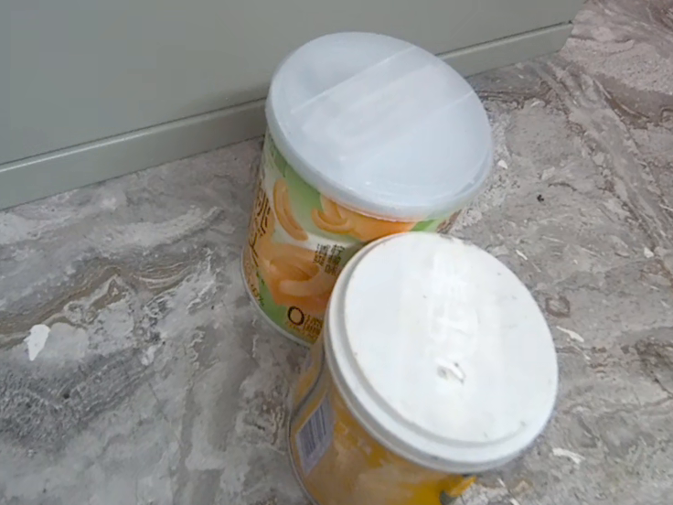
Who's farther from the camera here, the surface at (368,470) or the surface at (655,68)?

the surface at (655,68)

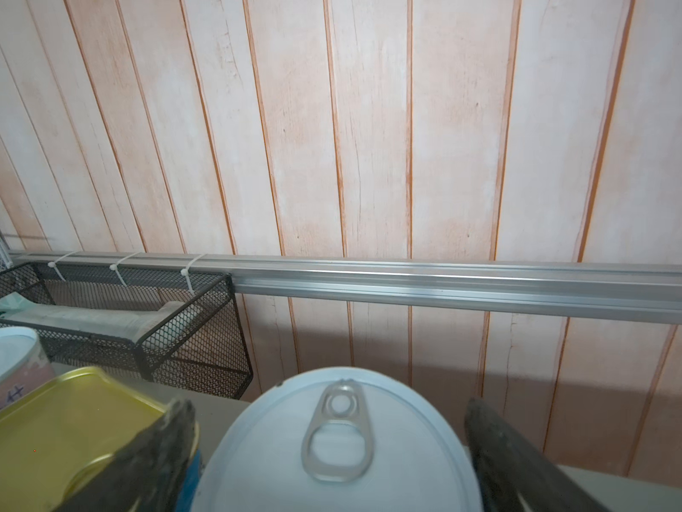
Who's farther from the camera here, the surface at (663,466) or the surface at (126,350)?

the surface at (663,466)

